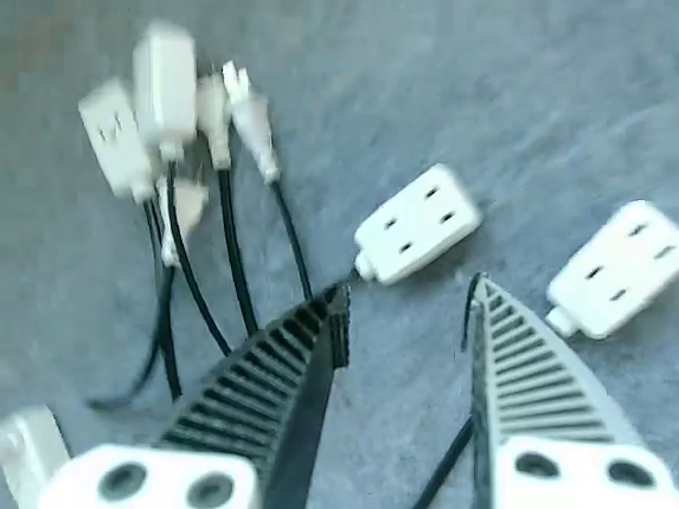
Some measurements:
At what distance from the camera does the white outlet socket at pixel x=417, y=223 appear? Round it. 0.22m
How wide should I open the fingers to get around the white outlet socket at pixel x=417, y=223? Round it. 0.03m
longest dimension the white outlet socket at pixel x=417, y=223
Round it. 0.06m
